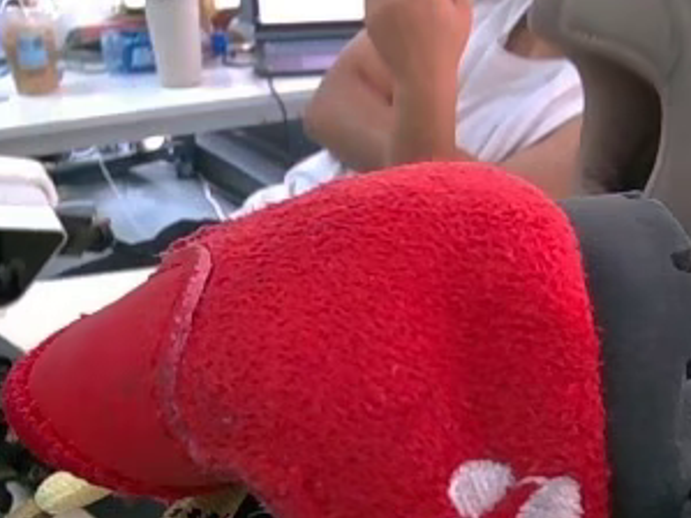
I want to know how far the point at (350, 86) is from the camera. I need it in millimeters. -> around 1116 mm
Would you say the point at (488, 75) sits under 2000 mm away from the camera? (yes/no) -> yes
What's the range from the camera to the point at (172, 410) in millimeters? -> around 64 mm
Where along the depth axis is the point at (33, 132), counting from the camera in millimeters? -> around 1258 mm
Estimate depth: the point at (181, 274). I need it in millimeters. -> around 69 mm
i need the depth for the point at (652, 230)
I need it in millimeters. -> around 70 mm
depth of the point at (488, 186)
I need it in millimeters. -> around 64 mm
